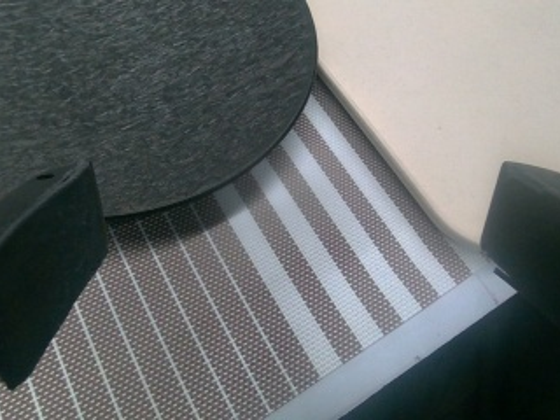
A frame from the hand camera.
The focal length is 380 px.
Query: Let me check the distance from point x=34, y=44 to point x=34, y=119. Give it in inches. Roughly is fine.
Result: about 2in
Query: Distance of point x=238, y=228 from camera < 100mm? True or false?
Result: false
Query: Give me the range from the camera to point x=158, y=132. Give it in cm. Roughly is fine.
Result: about 18cm
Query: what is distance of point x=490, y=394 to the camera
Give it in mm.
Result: about 164mm
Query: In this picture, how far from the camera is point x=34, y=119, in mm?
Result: about 180mm
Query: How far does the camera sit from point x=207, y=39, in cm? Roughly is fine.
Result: about 21cm
